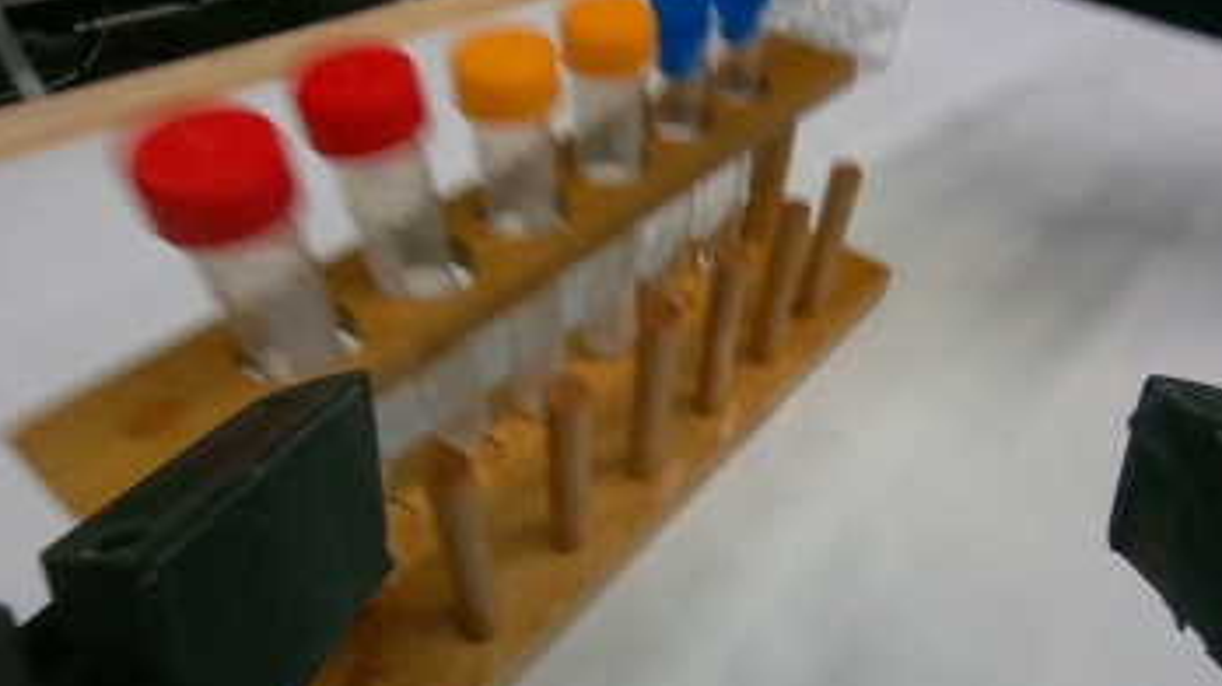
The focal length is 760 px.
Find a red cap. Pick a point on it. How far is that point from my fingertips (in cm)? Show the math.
Where the fingertips would meet: at (740, 425), depth ≈ 11.4 cm
Red cap: at (358, 96), depth ≈ 11.6 cm
Ahead = object depth − fingertip depth = 11.6 − 11.4 = 0.2 cm
Right of the fingertips ≈ -5.8 cm
Down from the fingertips ≈ -5.0 cm
Distance = √(ahead² + right² + down²) = √(0.2² + (-5.8)² + (-5.0)²) = 7.7 cm
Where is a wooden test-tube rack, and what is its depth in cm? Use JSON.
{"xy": [411, 680], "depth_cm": 17.0}
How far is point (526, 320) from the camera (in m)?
0.194
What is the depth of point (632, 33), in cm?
15.9
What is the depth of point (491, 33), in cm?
14.7
